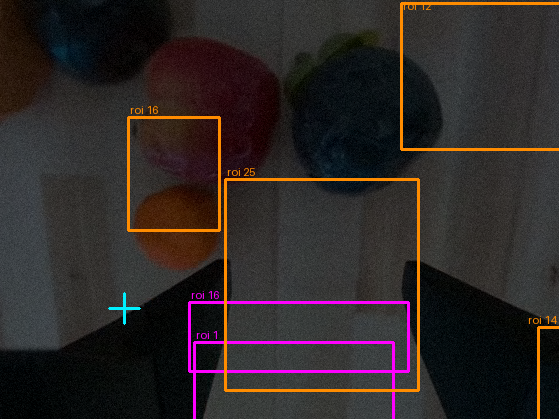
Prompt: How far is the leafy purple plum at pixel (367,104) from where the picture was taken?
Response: 13.9 cm.

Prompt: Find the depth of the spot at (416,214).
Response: 19.6 cm.

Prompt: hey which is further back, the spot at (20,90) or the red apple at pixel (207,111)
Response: The spot at (20,90).

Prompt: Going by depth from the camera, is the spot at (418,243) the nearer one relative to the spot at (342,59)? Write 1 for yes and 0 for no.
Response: 0

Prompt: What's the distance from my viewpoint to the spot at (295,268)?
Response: 20.9 cm.

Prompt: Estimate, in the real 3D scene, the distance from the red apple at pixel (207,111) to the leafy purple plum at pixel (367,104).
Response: 6.0 cm.

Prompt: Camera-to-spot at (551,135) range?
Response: 18.1 cm.

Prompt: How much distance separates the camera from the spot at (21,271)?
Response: 22.6 cm.

